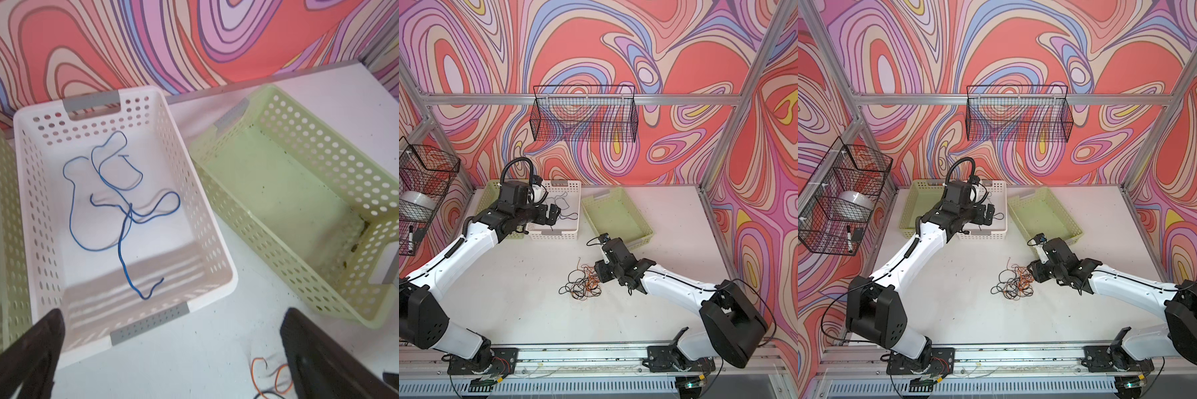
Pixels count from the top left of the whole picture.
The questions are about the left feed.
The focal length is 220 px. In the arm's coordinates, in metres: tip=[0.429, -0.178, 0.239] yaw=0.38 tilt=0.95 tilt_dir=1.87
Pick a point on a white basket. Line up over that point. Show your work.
White basket: pixel (45, 207)
Where the gripper would land: (154, 322)
Gap right in the picture ≈ -0.151 m
Gap up in the picture ≈ 0.132 m
Picture right, in the arm's axes = (cos(yaw), sin(yaw)) = (cos(0.38), sin(0.38)) = (0.929, 0.371)
Picture up, in the arm's axes = (-sin(yaw), cos(yaw)) = (-0.371, 0.929)
Move = gap right · picture right + gap up · picture up = -0.151 · (0.929, 0.371) + 0.132 · (-0.371, 0.929) = (-0.189, 0.067) m
Target = tip + move = (0.429, -0.178) + (-0.189, 0.067) = (0.240, -0.111) m
Length of the move = √((-0.189)² + 0.067²) = 0.201 m
Already lined up (within 0.02 m)? 0.201 ≥ 0.02, so no
